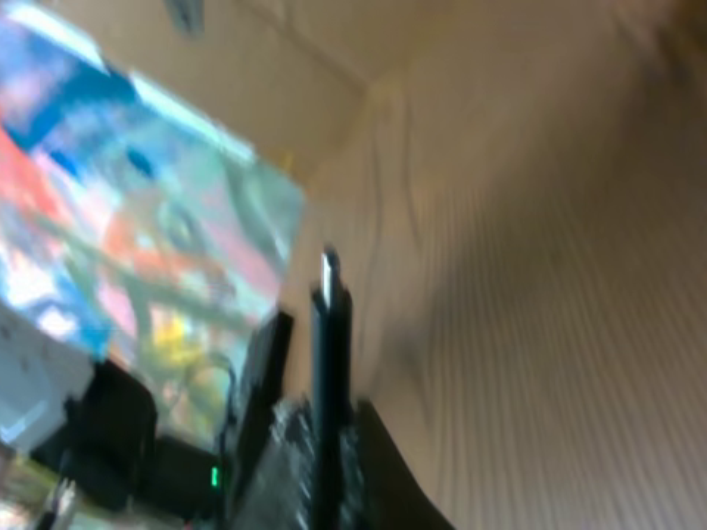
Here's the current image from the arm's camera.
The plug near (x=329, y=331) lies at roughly 3 in from the camera.
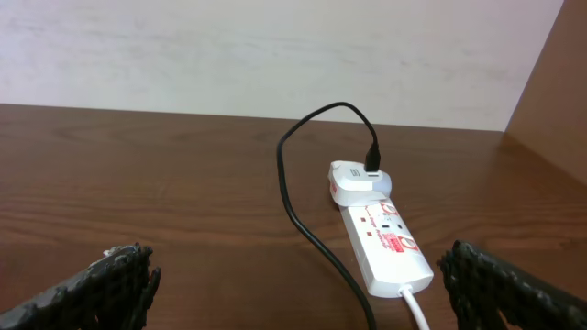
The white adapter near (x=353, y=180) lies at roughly 14 in from the camera.
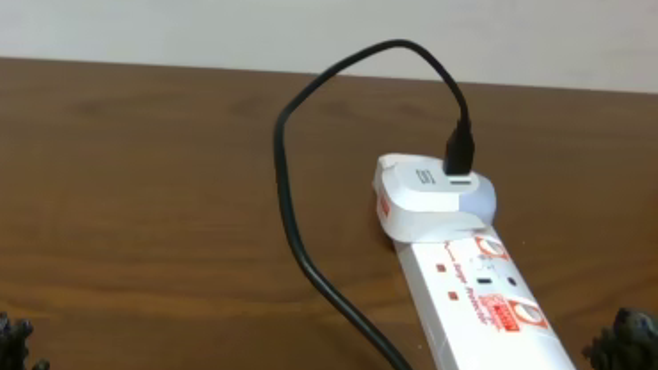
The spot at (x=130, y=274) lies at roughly 13 in from the camera.
